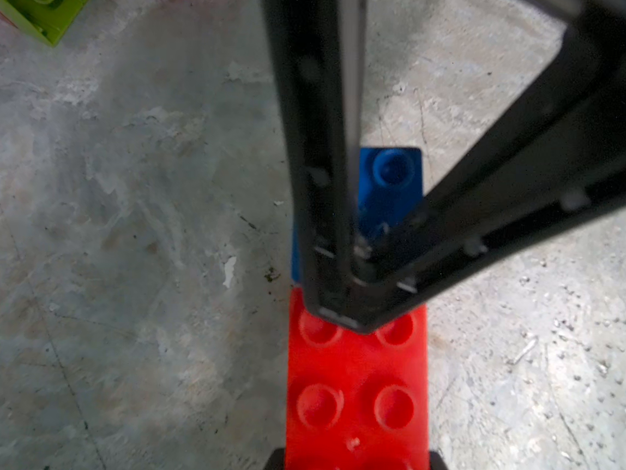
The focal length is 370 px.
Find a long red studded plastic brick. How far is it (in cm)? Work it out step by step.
Position in the image: (356, 415)
Opposite edges: (286, 432), (427, 432)
Span in pixels = 427 - 286 = 141 px
Real span ≈ 3.1 cm
Depth = focal length * real span / span in pixels = 370 * 3.1 / 141 = 8.1 cm
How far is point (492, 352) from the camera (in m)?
0.136
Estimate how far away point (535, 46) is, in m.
0.157
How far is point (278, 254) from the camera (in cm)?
14.5
